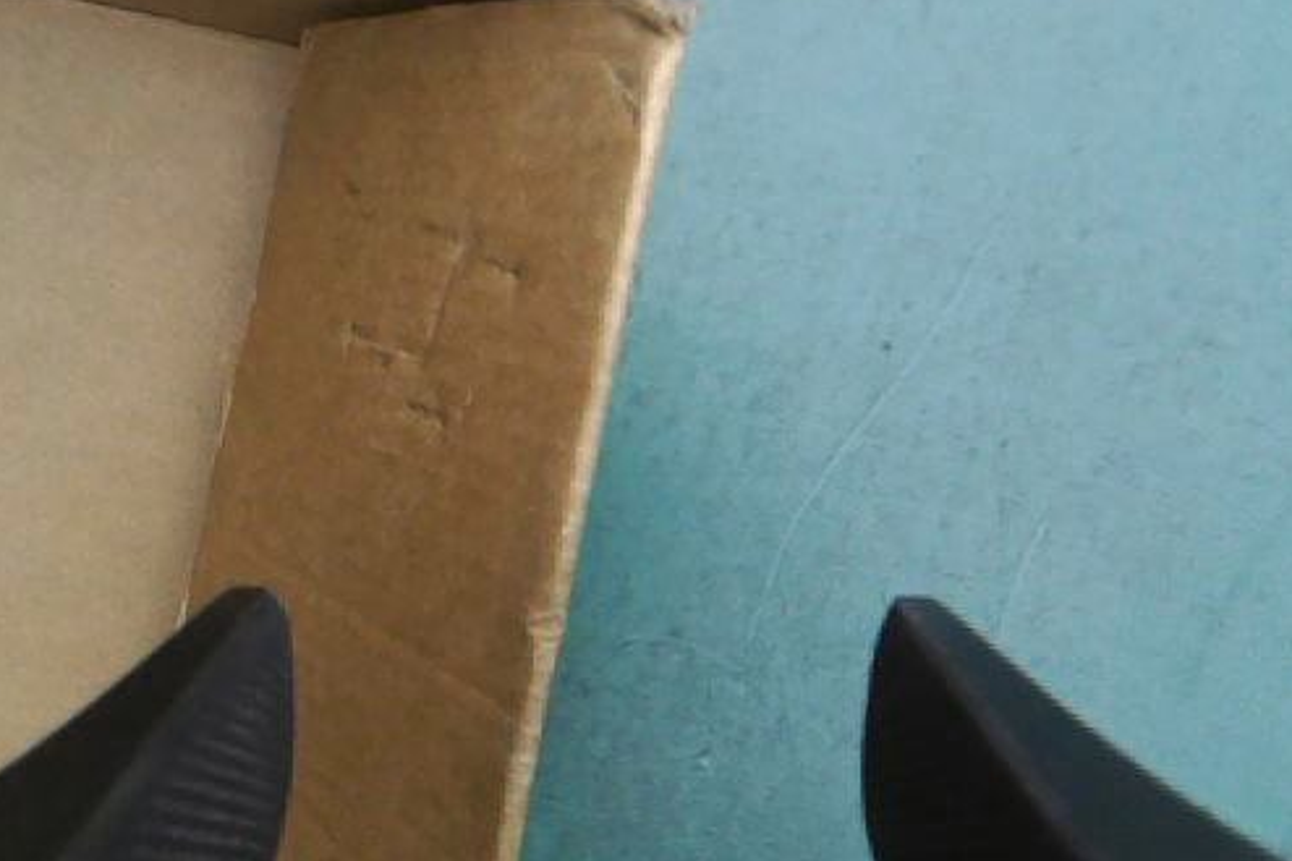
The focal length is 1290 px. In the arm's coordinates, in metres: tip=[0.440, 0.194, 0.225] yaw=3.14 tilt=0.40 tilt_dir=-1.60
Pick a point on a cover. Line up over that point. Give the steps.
Cover: pixel (435, 302)
Where the gripper would land: (574, 624)
Offset right in the picture ≈ -0.020 m
Offset up in the picture ≈ 0.040 m
Picture right, in the arm's axes = (cos(yaw), sin(yaw)) = (cos(3.14), sin(3.14)) = (-1.000, 0.002)
Picture up, in the arm's axes = (-sin(yaw), cos(yaw)) = (-0.002, -1.000)
Move = offset right · picture right + offset up · picture up = -0.020 · (-1.000, 0.002) + 0.040 · (-0.002, -1.000) = (0.020, -0.040) m
Target = tip + move = (0.440, 0.194) + (0.020, -0.040) = (0.460, 0.154) m
Distance to move = √(0.020² + (-0.040)²) = 0.045 m
Already lined up (within 0.02 m)? 0.045 ≥ 0.02, so no
